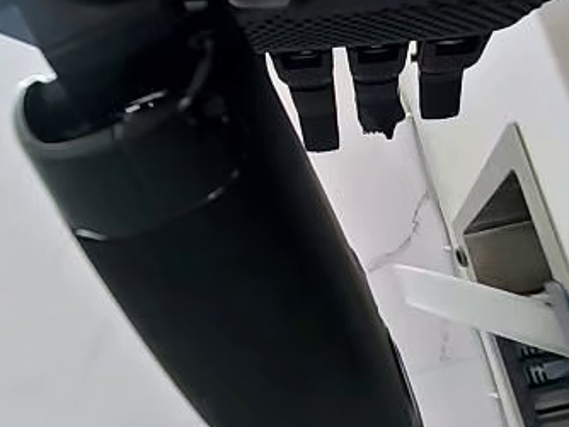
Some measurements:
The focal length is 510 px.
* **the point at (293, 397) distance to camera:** 0.079 metres
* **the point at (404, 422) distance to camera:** 0.091 metres
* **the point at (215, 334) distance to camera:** 0.073 metres
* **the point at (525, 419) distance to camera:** 0.498 metres
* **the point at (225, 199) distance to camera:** 0.064 metres
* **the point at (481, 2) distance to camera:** 0.062 metres
